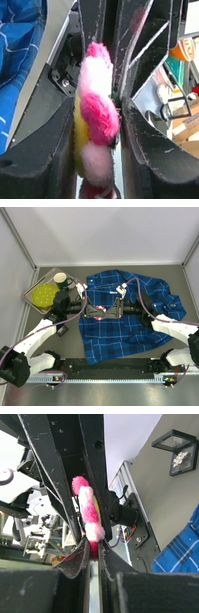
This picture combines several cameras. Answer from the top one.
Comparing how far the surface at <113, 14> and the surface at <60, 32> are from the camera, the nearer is the surface at <113, 14>.
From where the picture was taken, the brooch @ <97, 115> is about 0.101 m away.
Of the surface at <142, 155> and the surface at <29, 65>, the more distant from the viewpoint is the surface at <29, 65>.
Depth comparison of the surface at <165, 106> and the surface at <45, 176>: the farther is the surface at <165, 106>.
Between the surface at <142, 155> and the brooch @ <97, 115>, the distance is 0.024 m.
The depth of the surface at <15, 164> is 0.074 m.
